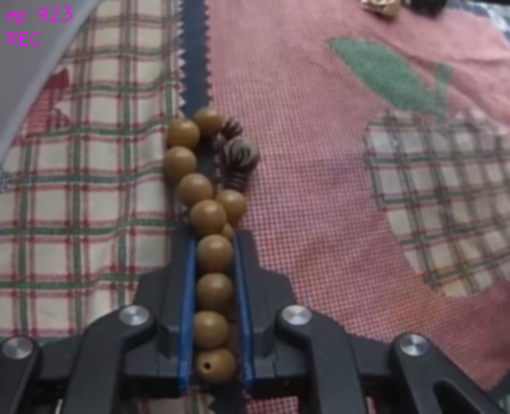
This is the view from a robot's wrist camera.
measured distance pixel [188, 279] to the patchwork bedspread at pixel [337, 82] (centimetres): 11.5
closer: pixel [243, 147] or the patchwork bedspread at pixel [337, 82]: pixel [243, 147]
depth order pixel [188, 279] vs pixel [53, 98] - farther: pixel [53, 98]
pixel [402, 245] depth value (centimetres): 14.8
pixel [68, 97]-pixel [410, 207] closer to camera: pixel [68, 97]
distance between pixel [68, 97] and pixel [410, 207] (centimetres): 14.6
